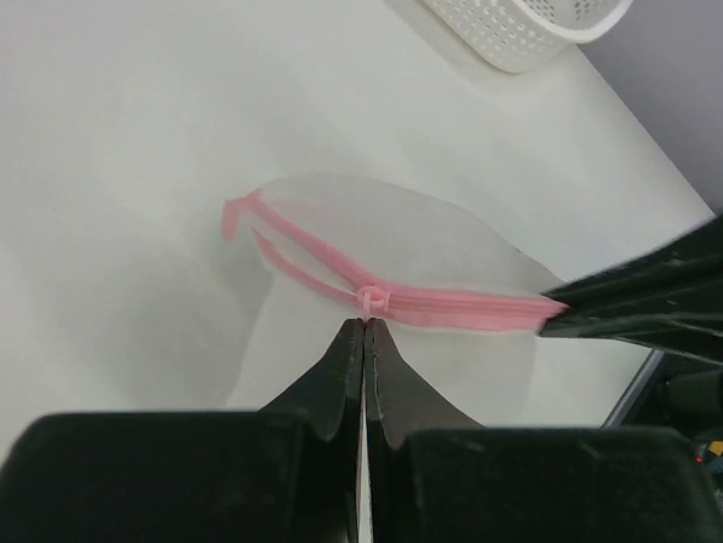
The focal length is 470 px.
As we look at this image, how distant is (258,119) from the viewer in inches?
15.39

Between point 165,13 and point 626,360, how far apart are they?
52.2 cm

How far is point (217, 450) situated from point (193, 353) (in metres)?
0.31

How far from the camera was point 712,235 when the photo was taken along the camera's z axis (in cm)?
13.5

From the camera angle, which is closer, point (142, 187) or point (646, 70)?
point (142, 187)

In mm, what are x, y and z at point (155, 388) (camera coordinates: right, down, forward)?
(-133, 76, 305)

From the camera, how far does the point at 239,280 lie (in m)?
0.34

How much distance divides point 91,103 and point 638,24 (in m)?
0.60

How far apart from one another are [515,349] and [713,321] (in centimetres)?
27.3

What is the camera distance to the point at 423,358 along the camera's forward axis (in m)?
0.37

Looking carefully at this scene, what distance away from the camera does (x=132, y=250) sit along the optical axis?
0.33 meters

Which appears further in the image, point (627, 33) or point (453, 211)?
point (627, 33)

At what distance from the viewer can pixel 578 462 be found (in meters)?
0.03

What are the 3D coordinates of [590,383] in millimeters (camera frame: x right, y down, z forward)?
(210, 103, 431)

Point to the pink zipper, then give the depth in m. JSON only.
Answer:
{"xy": [451, 307], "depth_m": 0.168}

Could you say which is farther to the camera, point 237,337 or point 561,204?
point 561,204

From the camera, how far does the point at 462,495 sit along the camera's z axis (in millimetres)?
30

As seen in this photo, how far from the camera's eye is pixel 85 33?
361 mm
